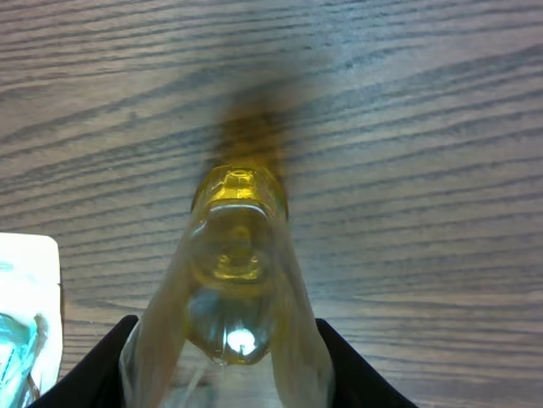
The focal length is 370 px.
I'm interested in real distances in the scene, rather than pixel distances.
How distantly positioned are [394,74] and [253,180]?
0.254 ft

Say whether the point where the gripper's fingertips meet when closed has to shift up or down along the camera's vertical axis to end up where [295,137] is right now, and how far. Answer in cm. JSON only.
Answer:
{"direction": "up", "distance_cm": 6.5}

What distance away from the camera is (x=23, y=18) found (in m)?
0.160

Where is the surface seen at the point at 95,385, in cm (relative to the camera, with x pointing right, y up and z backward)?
(-3.0, -3.1, -5.9)

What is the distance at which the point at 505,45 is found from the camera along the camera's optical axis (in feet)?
0.530

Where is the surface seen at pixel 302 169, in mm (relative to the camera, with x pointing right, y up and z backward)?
(14, 17, -178)

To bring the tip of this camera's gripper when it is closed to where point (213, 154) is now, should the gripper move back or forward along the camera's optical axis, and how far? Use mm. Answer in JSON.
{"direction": "forward", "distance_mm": 82}

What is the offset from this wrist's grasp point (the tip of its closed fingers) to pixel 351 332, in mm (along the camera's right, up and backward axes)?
(52, -35, -109)

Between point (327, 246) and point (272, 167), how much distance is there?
49mm

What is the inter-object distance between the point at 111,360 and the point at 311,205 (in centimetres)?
12.9

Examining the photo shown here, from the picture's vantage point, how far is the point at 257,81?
167 millimetres

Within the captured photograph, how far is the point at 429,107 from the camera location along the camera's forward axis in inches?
6.65

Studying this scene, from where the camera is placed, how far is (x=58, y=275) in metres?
0.197

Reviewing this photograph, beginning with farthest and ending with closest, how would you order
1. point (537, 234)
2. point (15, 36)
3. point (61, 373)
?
point (61, 373) > point (537, 234) > point (15, 36)

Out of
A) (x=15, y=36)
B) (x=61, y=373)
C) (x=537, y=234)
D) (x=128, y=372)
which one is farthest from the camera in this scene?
(x=61, y=373)

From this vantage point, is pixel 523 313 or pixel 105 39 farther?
pixel 523 313

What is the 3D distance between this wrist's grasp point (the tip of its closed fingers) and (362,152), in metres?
0.112

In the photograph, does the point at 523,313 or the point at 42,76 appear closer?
the point at 42,76

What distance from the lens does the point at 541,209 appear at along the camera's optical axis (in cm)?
18.1

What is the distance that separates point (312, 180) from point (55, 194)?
13.5cm

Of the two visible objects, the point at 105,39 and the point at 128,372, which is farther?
the point at 105,39

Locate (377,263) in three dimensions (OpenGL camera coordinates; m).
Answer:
(0.053, -0.030, -0.191)

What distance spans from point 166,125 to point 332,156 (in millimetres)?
80

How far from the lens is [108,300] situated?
0.202 m

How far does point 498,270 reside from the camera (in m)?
0.191

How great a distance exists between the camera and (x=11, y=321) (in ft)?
0.633
